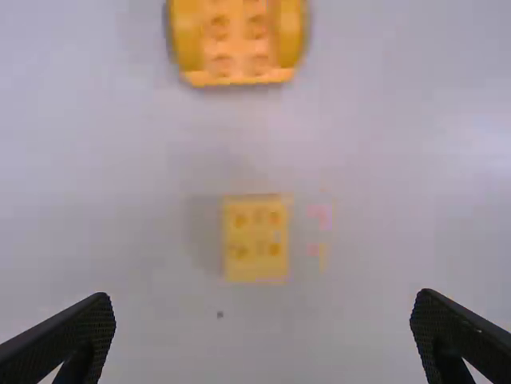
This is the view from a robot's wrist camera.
What is the separation between the fingertips and the small yellow block near (256, 219), in m?
0.07 m
